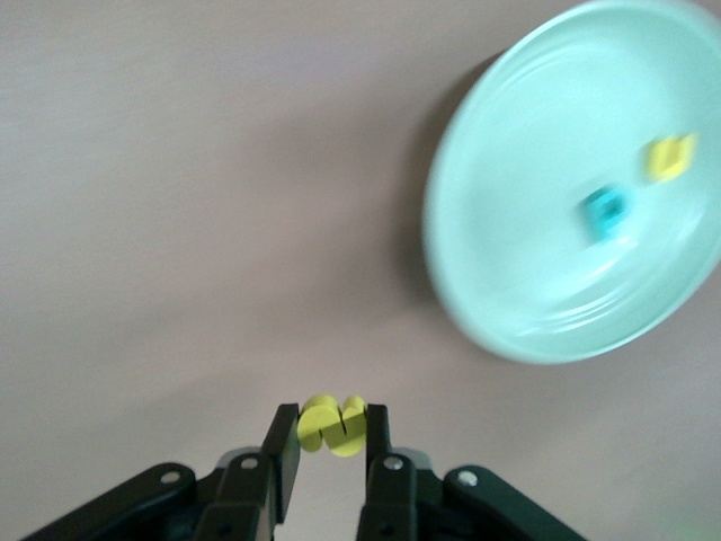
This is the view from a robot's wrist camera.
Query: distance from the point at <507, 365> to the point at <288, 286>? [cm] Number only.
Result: 15.9
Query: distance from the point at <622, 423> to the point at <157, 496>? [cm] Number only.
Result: 35.2
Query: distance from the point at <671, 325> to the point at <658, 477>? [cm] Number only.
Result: 15.1
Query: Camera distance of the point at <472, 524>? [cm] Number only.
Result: 10.0
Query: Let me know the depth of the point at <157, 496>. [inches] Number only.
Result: 4.0
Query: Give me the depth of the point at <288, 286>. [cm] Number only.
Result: 24.7
